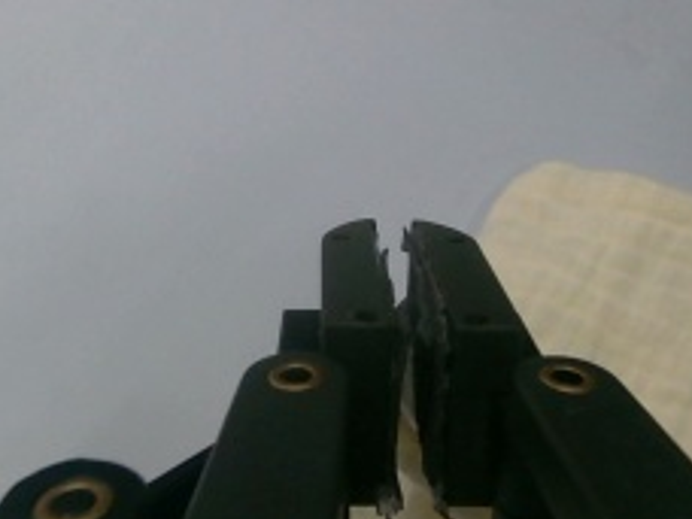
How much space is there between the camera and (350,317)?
0.275 feet

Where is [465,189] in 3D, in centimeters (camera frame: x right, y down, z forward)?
(3.7, -2.1, 20.6)

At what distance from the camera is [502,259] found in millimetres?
190

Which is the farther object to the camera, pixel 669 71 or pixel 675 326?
pixel 669 71

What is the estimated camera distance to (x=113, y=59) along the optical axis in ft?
0.81

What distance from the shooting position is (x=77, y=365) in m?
0.17

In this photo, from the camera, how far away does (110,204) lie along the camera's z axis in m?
0.20

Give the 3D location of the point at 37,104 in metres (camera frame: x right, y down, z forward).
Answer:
(-0.107, -0.054, 0.231)

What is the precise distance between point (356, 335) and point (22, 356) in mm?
129

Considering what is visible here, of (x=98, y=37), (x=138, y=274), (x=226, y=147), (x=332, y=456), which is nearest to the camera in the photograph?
(x=332, y=456)

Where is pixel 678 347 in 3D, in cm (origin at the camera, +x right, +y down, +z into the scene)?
(8.7, 2.3, 17.1)

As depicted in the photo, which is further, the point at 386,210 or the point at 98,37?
the point at 98,37

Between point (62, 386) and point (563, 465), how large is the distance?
14.4 cm

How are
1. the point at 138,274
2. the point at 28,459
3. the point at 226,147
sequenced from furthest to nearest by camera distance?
1. the point at 226,147
2. the point at 138,274
3. the point at 28,459

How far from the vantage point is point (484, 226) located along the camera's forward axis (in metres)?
0.20

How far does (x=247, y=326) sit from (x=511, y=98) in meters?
0.12

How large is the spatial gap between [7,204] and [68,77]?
5.9 cm

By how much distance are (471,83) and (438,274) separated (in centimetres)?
15.8

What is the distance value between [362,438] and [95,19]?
0.23m

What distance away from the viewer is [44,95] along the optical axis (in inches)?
9.22

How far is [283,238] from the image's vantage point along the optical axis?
19.6 cm

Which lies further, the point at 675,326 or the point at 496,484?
the point at 675,326

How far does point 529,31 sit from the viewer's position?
0.25m
